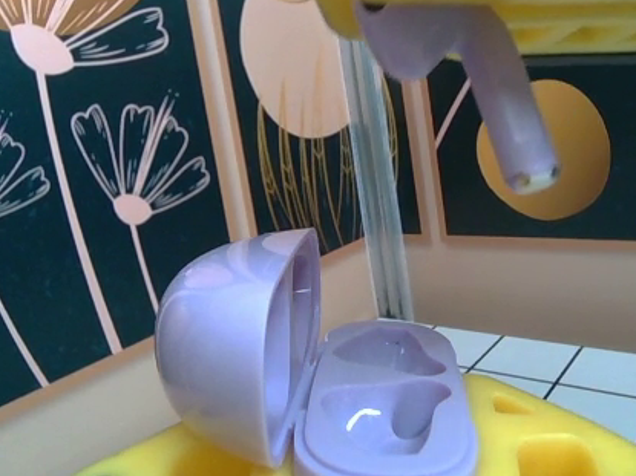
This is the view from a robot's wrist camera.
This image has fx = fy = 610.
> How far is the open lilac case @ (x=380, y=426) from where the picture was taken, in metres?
Maybe 0.071 m.
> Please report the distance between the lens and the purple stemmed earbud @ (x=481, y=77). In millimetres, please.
About 64 mm.
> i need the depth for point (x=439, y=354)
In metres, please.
Roughly 0.081 m from the viewpoint.
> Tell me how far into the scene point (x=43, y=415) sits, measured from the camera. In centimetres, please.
Estimated at 57.9 cm.
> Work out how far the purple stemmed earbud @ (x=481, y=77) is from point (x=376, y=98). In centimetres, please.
Roughly 83.0 cm in a straight line.
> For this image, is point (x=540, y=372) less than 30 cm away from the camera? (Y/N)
N
